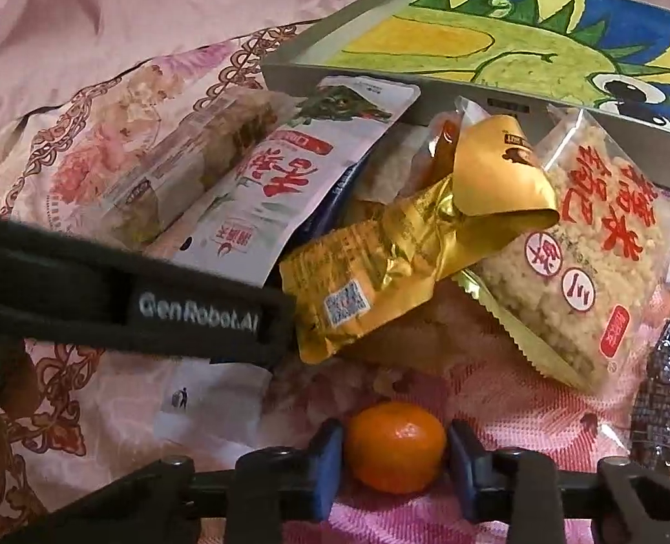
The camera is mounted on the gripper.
<question>What's the distance from my viewpoint to the point at 19,304, in cm?</question>
<answer>7.4 cm</answer>
<question>Find the depth of the point at 306,526. Use cm.</question>
<answer>13.7 cm</answer>
<question>If I'm looking through this camera, how far away is the point at 0,255, in cm?</question>
<answer>7.0 cm</answer>
<question>In this picture, how far from the camera is the point at 77,379, in cm?</question>
<answer>20.5 cm</answer>
<question>Which one is more distant from the lens: the point at 563,466 or the point at 442,392?</question>
<answer>the point at 442,392</answer>
<question>Estimate the real-world distance between the point at 442,392 and the point at 430,395. Use cm.</question>
<answer>0.5 cm</answer>
<question>How far from the camera would you say the point at 430,395 is, in cm?</question>
<answer>17.1 cm</answer>
